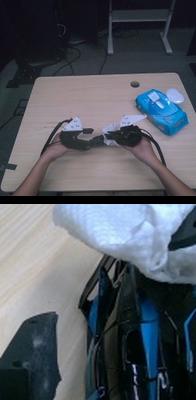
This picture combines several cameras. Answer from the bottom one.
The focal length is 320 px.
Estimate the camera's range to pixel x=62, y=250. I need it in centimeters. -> about 23.9 centimeters
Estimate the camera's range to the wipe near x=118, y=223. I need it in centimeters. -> about 13.3 centimeters
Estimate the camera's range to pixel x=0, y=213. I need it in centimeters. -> about 26.5 centimeters
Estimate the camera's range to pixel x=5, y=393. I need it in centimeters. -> about 7.2 centimeters
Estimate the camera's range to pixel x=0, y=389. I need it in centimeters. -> about 7.2 centimeters
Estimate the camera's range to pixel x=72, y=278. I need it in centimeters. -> about 22.1 centimeters
